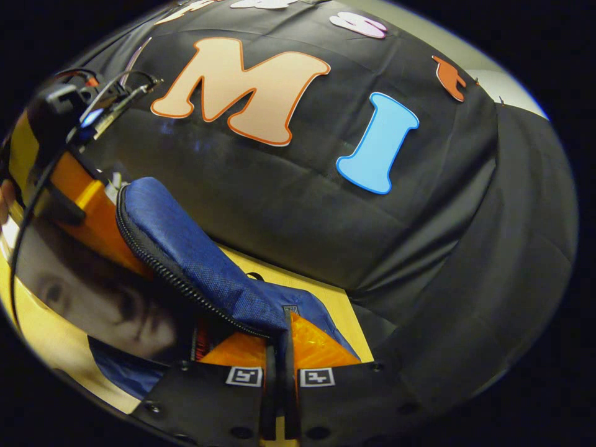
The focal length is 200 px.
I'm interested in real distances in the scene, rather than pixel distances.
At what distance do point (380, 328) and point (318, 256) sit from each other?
477 millimetres

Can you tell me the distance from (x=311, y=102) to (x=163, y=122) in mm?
377

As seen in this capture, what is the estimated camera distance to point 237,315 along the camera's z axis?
0.289ft

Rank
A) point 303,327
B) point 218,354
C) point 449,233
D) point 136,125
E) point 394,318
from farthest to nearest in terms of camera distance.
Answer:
point 394,318 > point 449,233 > point 136,125 > point 303,327 > point 218,354

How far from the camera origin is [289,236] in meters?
0.523

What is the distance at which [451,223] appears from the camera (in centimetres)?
53.1

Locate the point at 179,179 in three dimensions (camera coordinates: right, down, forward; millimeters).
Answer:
(-309, -135, 443)

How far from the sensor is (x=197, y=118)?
0.372 meters

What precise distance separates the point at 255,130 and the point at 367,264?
20.53 inches

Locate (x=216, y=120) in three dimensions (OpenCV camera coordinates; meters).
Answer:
(-0.184, -0.276, 0.380)

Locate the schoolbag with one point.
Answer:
(196, 261)

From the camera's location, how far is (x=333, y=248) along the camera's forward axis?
0.542m

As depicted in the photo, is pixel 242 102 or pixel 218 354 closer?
pixel 218 354

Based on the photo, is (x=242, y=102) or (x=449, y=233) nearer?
(x=242, y=102)

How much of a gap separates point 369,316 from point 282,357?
728 mm

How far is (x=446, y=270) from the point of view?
567mm

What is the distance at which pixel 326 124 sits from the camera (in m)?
0.404

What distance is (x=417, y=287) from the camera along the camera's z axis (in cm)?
61.2
